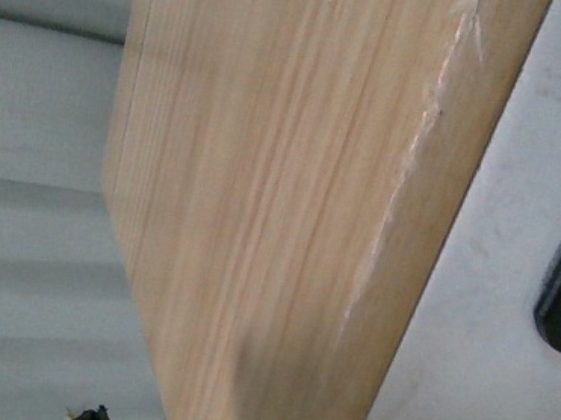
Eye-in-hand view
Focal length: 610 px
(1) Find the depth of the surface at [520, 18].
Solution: 80 mm
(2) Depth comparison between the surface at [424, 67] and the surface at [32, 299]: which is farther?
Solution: The surface at [32, 299]
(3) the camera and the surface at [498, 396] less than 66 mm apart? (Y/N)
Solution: N
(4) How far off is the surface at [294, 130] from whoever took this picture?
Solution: 118 mm
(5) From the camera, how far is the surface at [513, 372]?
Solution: 111 mm
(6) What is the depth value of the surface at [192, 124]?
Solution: 182 mm
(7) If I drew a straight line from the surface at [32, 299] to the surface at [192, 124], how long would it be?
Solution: 274 mm
